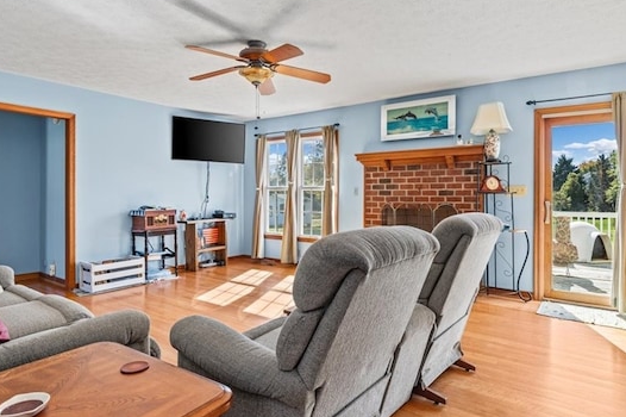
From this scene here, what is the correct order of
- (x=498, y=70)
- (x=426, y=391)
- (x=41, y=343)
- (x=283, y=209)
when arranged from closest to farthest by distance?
(x=41, y=343) < (x=426, y=391) < (x=498, y=70) < (x=283, y=209)

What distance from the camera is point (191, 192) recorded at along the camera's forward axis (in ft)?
20.3

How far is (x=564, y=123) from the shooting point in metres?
4.02

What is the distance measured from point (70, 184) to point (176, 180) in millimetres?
1442

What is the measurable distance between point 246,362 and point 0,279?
2441 mm

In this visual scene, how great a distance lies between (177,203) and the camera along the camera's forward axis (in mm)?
6019

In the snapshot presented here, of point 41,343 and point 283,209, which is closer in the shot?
point 41,343

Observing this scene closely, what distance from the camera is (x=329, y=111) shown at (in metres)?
5.79

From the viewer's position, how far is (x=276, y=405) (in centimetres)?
131

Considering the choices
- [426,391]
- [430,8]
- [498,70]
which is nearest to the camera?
[426,391]

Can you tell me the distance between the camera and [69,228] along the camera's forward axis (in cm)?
484

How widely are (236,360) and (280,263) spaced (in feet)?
15.9

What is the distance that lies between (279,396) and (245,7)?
2.37 meters

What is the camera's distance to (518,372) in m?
2.52

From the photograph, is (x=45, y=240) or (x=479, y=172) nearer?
(x=479, y=172)

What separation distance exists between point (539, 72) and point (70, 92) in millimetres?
5146

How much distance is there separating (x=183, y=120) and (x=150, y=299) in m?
2.63

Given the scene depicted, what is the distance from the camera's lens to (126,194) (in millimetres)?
5360

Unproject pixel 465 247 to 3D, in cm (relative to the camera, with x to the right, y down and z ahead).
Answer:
(74, 18, 190)

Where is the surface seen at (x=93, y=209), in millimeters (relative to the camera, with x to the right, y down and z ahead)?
(-2700, 2, 5023)

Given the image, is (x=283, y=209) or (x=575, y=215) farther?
(x=283, y=209)

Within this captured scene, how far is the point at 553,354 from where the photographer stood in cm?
278

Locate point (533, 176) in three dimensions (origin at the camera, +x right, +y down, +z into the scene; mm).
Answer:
(2337, -336, 4128)
